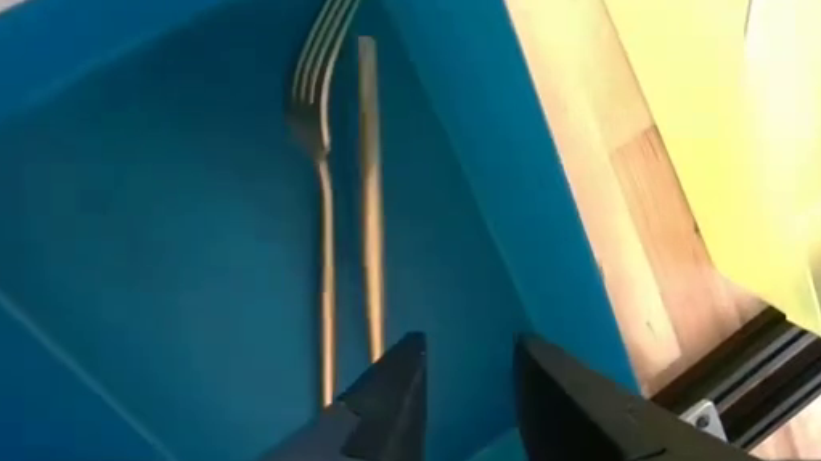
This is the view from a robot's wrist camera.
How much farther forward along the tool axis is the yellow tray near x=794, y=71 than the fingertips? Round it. 7 inches
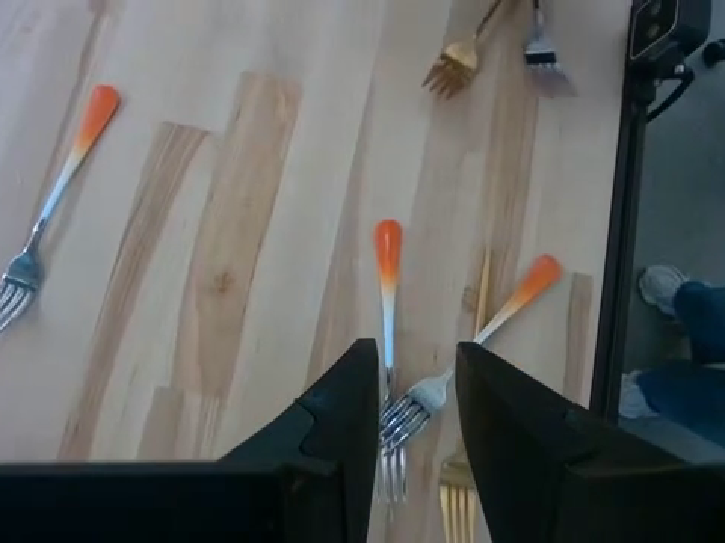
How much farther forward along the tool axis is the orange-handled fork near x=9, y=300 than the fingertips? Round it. 7 inches
